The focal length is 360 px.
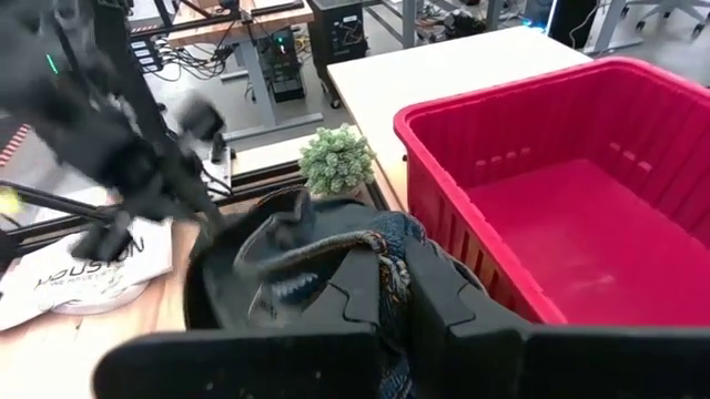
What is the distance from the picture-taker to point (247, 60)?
7.043 feet

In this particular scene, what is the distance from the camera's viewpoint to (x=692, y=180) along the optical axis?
21.27 inches

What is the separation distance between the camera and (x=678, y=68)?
2471 millimetres

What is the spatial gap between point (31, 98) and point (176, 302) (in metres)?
0.408

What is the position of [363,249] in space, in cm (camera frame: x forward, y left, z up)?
(9.4, -0.3, -1.3)

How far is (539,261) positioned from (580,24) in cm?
268.3

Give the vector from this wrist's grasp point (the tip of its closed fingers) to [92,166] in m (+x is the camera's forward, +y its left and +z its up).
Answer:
(0.185, 0.226, 0.046)

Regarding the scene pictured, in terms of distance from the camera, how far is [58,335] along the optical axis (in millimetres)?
575

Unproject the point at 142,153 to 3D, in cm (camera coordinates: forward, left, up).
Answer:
(32.8, 19.5, 4.3)

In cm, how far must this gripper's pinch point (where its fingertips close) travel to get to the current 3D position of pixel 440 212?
39.6

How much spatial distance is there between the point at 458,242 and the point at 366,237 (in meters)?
0.390

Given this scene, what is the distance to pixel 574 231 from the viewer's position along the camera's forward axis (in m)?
0.602

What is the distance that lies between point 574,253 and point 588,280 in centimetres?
5.2

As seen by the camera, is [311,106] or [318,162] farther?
[311,106]

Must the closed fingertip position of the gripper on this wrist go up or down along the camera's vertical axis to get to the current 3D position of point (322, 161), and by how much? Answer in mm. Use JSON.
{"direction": "up", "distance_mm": 90}

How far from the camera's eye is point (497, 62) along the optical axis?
1133mm

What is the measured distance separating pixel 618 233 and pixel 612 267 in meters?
0.077

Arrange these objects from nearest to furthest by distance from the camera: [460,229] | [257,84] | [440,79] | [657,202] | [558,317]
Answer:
[558,317], [460,229], [657,202], [440,79], [257,84]

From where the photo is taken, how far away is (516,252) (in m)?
0.584

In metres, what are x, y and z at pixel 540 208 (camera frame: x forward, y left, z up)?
(0.645, -0.338, -0.016)

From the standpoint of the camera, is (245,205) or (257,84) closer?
(245,205)

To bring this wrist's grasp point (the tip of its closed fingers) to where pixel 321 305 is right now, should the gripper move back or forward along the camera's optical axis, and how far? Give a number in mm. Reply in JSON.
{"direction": "back", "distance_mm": 43}

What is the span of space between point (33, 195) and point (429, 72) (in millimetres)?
1048

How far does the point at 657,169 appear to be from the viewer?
0.588 meters

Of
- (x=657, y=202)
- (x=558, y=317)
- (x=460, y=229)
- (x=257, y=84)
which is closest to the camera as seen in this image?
(x=558, y=317)

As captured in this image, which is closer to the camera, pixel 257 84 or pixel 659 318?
pixel 659 318

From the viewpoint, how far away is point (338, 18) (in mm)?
2077
